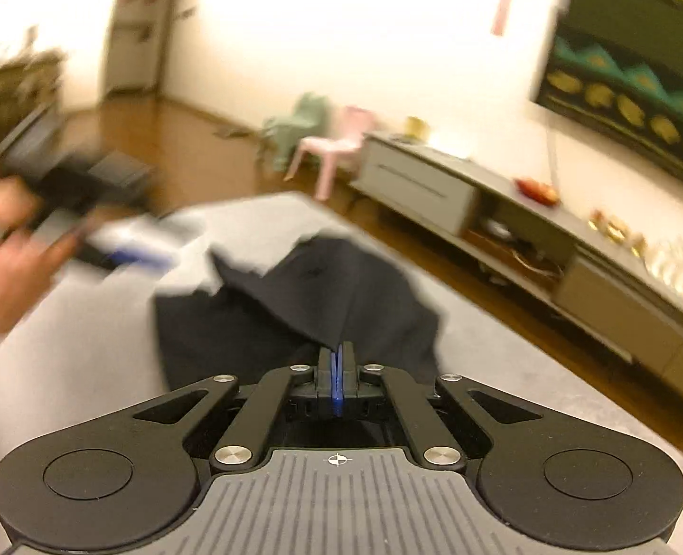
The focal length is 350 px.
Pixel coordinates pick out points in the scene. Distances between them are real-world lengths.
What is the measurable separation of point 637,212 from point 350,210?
152.2 centimetres

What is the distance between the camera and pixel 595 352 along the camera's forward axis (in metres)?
1.282

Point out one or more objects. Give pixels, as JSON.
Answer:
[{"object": "dark garment", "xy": [315, 286]}]

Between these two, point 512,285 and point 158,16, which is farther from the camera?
point 158,16

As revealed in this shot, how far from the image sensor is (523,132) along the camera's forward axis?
147.8cm

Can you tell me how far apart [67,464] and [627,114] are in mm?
1730

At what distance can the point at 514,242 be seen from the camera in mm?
1470

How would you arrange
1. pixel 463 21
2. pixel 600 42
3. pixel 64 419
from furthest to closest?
pixel 463 21 → pixel 600 42 → pixel 64 419

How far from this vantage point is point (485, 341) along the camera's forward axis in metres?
0.448

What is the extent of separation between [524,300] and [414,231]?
705 millimetres

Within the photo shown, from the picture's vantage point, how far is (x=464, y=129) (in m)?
1.701

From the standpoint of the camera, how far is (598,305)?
3.602 feet

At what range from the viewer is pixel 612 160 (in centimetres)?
119.3

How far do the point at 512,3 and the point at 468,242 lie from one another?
1.311 meters

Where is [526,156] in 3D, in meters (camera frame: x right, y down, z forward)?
(0.903, -0.591, 1.507)

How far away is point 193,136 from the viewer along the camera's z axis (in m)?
2.823

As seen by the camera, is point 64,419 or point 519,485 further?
point 64,419

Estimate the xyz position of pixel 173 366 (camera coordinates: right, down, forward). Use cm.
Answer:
(-14.5, 7.6, 27.6)
